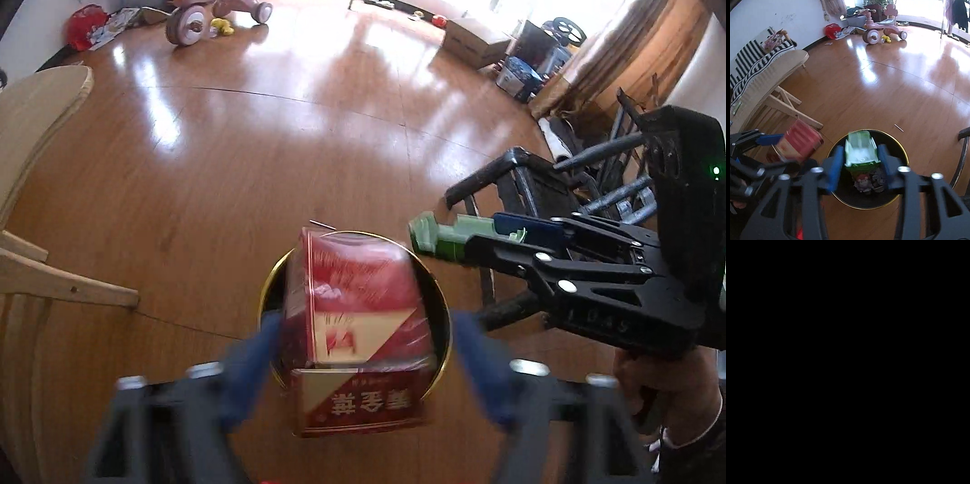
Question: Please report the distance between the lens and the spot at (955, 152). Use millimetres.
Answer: 396

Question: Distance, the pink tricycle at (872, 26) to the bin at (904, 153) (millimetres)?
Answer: 1434

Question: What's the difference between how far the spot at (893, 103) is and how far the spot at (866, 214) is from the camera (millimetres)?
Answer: 283

